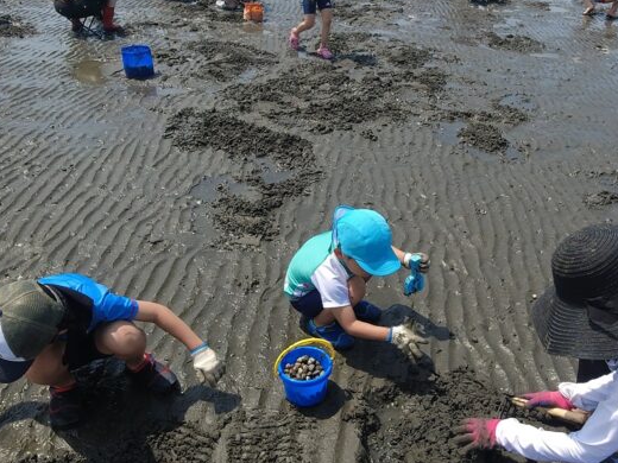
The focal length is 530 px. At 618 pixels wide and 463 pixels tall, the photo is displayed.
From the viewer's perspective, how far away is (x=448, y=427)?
3.04 metres

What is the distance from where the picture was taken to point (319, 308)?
11.7 ft

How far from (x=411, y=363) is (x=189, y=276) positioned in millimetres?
1894

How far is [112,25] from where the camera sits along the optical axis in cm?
998

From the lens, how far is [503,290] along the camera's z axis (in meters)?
4.20

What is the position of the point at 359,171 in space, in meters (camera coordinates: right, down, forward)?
(0.55, -0.65, 5.75)

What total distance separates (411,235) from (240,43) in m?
6.23

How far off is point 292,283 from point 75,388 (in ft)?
4.68

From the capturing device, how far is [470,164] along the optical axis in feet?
19.2

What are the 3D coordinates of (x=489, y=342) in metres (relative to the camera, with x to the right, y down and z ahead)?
(1.29, 0.79, 3.73)

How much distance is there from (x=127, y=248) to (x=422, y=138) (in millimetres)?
3632

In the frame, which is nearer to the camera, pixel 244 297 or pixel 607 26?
pixel 244 297

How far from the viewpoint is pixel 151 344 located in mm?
3720

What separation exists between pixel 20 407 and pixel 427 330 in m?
2.64

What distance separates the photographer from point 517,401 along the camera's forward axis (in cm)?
310

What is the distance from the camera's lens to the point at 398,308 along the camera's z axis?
4037 millimetres

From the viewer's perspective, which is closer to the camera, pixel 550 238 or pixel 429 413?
pixel 429 413

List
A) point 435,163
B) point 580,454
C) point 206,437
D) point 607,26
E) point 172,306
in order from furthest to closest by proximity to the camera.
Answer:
point 607,26 > point 435,163 > point 172,306 > point 206,437 > point 580,454

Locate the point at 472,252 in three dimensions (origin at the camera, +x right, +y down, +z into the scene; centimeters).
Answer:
(144, 18, 460)

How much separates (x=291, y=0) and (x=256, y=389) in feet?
36.8

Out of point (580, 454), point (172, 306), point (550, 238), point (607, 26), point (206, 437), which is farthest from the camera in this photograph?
point (607, 26)

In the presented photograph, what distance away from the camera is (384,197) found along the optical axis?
5351mm

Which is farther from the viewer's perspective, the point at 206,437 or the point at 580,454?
the point at 206,437
